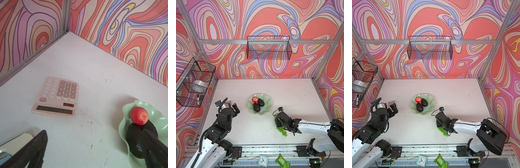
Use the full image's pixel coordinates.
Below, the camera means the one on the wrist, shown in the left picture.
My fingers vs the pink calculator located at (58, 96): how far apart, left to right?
left 4.4 inches
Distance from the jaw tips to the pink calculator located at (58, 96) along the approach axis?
7.9 inches
